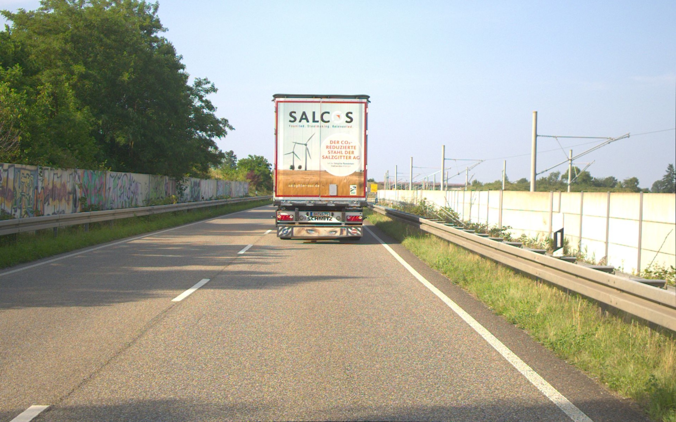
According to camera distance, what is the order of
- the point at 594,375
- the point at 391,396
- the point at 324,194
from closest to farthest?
the point at 391,396 < the point at 594,375 < the point at 324,194

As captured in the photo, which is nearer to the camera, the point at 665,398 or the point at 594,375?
the point at 665,398

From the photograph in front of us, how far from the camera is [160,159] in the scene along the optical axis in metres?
63.8

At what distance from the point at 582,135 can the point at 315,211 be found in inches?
1298

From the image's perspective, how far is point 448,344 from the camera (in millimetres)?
11883

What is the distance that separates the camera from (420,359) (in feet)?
35.7

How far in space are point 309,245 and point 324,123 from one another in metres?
3.28

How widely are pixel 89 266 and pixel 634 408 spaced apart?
15932mm

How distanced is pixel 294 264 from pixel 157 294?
7139 millimetres

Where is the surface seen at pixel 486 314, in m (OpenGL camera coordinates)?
(1.84, -1.32, -14.73)

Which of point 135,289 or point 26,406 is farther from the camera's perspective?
point 135,289

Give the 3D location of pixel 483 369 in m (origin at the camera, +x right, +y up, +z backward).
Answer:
(1.27, -1.39, -10.36)

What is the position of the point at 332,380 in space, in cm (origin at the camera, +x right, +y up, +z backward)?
(-2, -138, -964)

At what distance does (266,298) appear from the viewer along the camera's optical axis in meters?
16.6

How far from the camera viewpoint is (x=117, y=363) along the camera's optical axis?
1049 cm

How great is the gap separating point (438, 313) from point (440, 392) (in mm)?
5707

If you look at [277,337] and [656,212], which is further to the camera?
[656,212]

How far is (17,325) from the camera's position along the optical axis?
13115 millimetres

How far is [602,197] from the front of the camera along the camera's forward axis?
51.7 meters

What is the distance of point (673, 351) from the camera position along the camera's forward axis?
430 inches

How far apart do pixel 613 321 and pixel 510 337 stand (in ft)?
4.20

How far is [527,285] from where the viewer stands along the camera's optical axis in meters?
17.4

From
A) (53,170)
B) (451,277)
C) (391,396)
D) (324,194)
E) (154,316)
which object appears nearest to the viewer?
(391,396)
